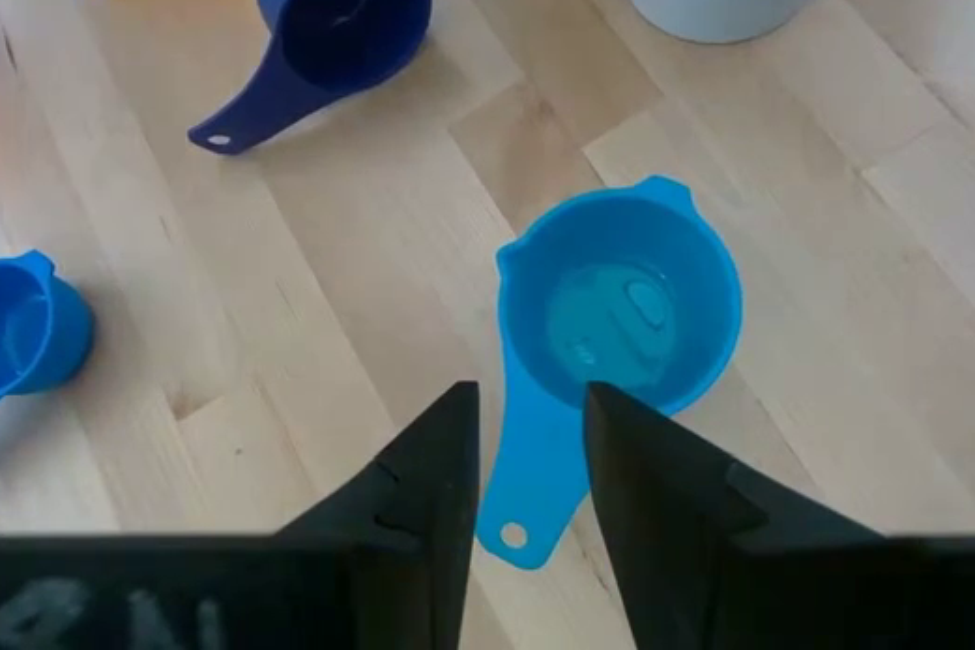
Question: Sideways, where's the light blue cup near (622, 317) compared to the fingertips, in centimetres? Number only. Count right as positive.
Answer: 5.1

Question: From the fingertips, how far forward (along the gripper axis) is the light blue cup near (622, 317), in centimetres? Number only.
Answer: 15.6

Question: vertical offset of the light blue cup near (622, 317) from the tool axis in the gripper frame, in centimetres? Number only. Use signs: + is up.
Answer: -4.1

